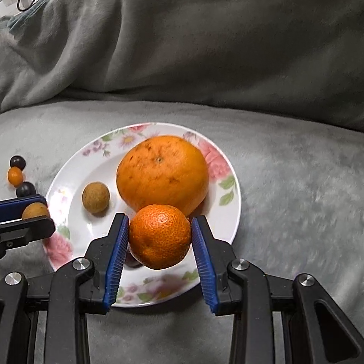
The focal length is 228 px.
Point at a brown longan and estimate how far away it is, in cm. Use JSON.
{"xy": [95, 198], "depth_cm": 20.2}
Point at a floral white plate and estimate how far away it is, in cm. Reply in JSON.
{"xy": [67, 210], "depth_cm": 20.6}
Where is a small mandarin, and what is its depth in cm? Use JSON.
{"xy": [160, 235], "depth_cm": 11.0}
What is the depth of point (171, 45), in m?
0.234
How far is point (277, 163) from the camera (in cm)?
20.8
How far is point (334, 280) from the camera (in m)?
0.123
